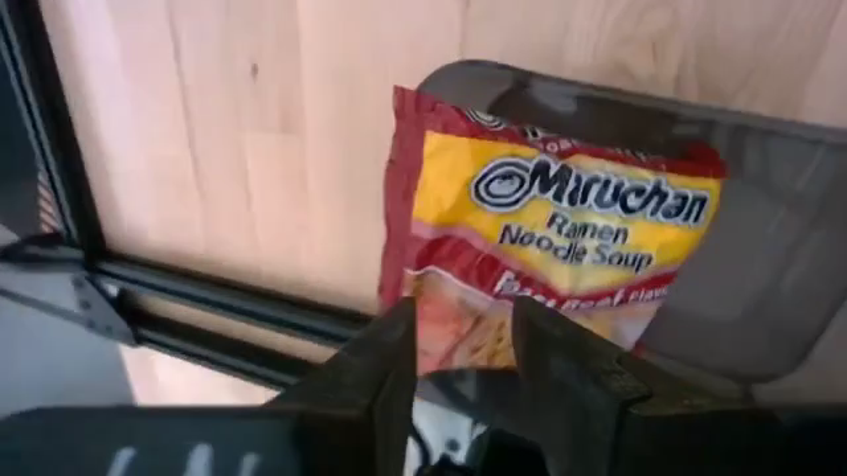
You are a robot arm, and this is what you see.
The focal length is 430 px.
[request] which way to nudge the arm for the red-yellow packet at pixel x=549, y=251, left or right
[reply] right
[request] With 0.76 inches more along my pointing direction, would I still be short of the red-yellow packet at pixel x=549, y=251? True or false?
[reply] true
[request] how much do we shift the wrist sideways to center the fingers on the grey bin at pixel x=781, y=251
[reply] right 14.9 centimeters
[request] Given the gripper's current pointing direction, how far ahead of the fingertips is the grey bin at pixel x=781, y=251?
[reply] roughly 8.1 centimeters
